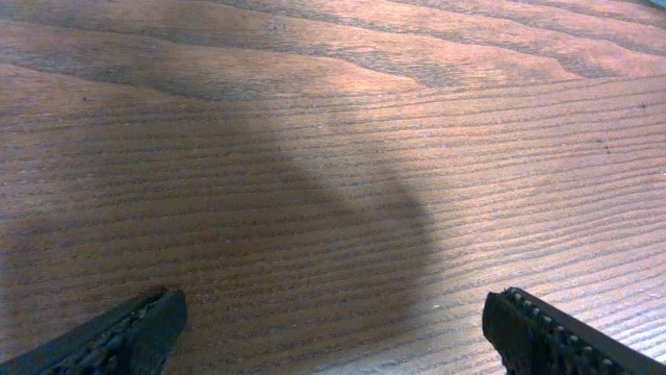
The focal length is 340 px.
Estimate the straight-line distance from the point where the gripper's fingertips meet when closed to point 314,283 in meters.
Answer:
0.017

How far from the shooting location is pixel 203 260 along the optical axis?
103mm

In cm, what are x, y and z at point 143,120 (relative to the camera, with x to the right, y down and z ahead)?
(-6.0, -2.1, 10.5)

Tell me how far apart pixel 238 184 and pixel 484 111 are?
10.5cm

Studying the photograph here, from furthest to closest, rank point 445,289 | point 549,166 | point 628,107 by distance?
point 628,107, point 549,166, point 445,289

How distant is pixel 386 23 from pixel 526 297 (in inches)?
4.38

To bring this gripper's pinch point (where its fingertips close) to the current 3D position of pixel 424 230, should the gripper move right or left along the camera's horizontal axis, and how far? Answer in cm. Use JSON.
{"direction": "right", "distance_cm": 3.4}

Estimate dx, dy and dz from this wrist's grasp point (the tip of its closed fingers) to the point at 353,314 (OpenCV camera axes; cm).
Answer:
(0.7, 0.8, 1.7)

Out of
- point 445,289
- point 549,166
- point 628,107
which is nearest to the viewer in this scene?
point 445,289

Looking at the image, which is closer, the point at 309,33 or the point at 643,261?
the point at 309,33

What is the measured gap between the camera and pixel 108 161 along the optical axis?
0.330 feet

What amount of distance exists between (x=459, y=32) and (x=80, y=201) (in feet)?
0.507

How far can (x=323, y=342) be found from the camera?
109 mm

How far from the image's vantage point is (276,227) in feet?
0.363

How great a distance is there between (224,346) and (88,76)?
0.302 feet

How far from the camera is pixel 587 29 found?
17.0 cm

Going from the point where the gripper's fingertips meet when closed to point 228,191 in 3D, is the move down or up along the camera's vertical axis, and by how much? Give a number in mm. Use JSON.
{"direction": "up", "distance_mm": 33}

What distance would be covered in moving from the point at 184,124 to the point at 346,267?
0.071 meters

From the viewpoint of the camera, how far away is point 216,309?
0.334 ft

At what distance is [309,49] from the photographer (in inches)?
4.93

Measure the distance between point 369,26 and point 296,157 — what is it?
0.063 metres

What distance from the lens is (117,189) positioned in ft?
0.328

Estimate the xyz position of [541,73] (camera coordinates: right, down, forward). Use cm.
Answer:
(9.6, -5.3, 15.6)

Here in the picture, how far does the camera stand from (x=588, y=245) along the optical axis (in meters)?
0.146

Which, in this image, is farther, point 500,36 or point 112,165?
point 500,36

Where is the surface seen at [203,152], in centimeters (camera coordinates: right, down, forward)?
(-4.3, -1.1, 10.9)

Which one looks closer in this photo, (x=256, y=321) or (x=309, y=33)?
(x=256, y=321)
